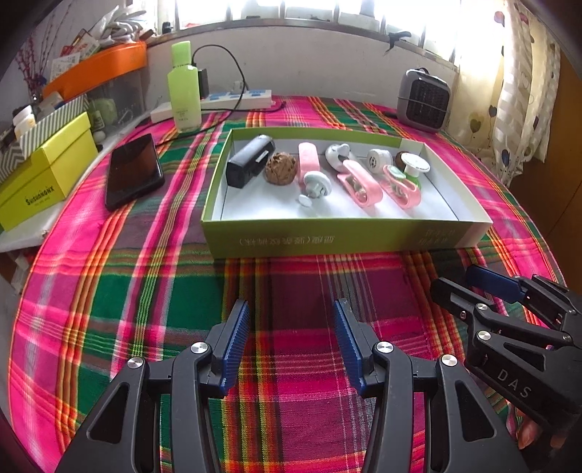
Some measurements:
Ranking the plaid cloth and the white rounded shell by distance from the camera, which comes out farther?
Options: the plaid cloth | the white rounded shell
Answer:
the white rounded shell
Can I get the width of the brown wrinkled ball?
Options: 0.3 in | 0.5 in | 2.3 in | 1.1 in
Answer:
1.1 in
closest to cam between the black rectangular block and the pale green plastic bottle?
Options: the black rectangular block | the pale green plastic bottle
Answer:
the black rectangular block
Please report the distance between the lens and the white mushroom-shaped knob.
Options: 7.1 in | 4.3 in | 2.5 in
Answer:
7.1 in
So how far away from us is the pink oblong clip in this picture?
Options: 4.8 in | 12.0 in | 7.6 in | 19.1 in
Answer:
7.6 in
